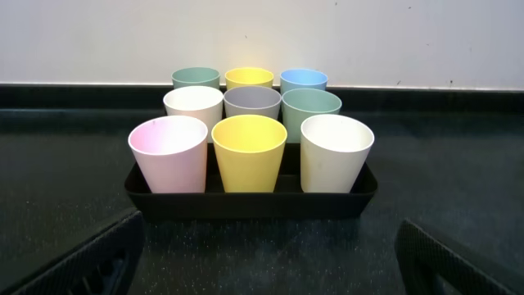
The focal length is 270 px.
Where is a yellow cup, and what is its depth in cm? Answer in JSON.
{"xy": [250, 135], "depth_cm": 29.4}
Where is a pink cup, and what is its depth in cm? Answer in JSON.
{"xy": [168, 142], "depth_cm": 28.1}
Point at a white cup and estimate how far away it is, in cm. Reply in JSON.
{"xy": [337, 139], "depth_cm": 29.4}
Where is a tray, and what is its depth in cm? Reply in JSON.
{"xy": [288, 203], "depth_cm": 26.4}
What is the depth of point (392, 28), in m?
0.432
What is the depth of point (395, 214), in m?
0.295
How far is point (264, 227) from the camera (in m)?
0.276
